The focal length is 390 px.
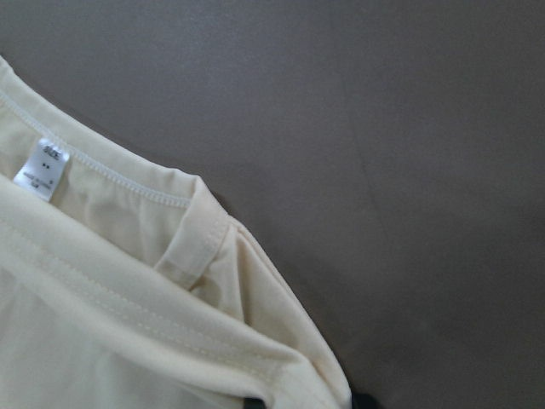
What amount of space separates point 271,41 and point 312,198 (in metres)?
0.071

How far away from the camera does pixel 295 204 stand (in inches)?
6.30

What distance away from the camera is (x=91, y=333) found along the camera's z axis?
0.163 meters

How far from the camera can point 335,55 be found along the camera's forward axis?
6.39 inches

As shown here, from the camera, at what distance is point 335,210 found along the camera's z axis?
0.156 m

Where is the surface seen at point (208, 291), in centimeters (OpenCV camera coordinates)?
(-2.6, 3.5, 15.7)

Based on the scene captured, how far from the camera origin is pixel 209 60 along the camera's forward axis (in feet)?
0.580

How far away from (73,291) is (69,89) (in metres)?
0.102

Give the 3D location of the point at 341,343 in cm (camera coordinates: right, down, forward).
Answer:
(2.6, 5.4, 15.2)

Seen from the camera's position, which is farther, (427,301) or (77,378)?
(77,378)

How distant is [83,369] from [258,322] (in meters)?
0.083

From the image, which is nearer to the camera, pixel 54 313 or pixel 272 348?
pixel 272 348

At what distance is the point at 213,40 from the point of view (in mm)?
178

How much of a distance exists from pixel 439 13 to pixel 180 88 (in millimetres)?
112

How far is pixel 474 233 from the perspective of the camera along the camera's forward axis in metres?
0.142

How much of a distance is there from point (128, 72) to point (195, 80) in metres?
0.037

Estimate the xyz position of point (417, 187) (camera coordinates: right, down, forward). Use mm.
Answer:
(54, -6, 149)

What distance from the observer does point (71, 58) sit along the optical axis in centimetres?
19.8

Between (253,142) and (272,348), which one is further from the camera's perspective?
(253,142)

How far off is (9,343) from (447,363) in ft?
0.625

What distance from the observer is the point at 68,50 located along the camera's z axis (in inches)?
7.83
